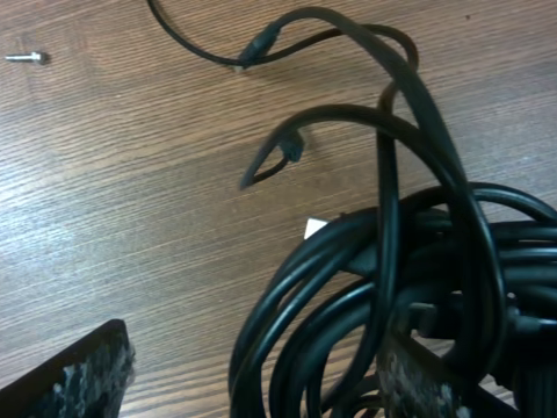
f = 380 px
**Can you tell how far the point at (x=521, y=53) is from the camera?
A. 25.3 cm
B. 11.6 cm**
A. 25.3 cm

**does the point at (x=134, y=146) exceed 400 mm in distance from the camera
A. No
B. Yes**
A. No

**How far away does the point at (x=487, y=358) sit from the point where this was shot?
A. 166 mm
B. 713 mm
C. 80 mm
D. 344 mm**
C. 80 mm

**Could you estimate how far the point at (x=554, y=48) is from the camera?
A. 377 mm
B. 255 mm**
B. 255 mm

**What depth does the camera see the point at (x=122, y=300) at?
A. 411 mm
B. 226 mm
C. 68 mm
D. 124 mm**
B. 226 mm

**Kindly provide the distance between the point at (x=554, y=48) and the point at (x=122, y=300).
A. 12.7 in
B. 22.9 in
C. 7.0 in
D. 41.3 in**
A. 12.7 in

